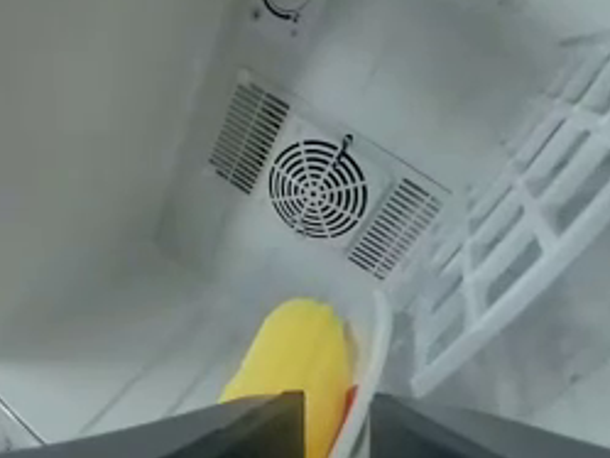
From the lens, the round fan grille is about 28.3 cm away.
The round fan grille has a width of 7.7 cm.
